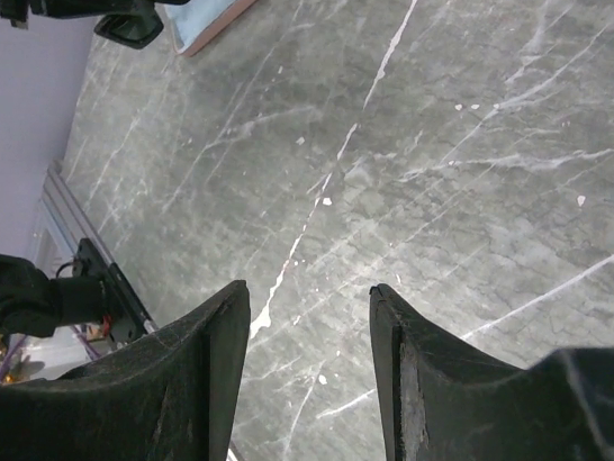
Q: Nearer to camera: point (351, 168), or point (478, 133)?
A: Point (478, 133)
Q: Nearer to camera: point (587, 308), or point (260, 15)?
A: Point (587, 308)
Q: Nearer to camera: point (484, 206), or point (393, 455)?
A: Point (393, 455)
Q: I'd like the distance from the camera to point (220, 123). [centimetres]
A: 44.5 centimeters
